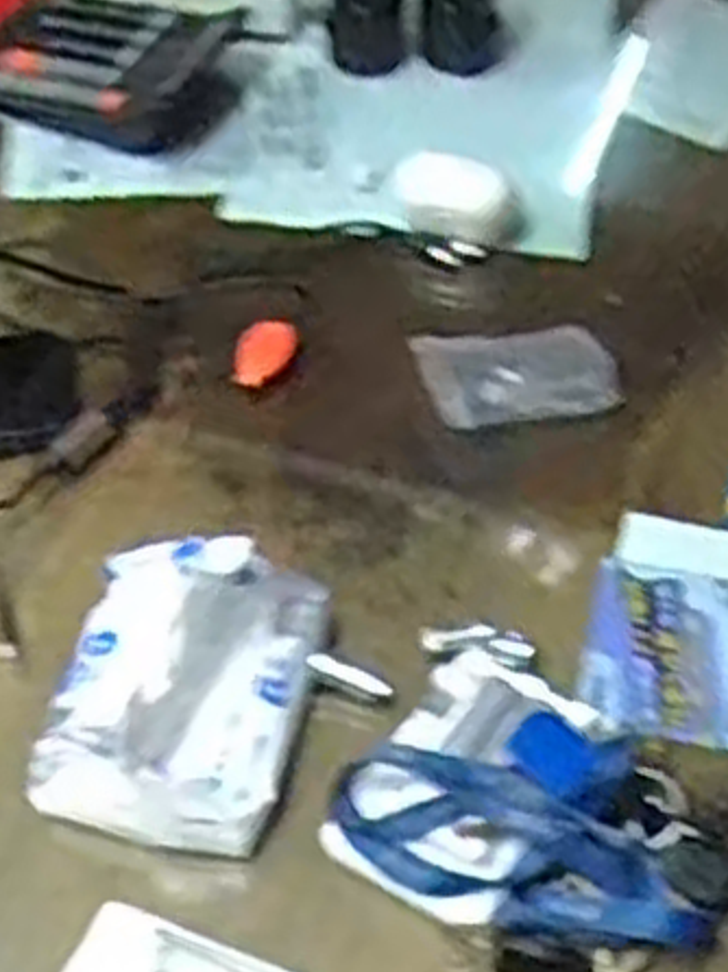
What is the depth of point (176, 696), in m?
0.599
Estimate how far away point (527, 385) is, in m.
0.757
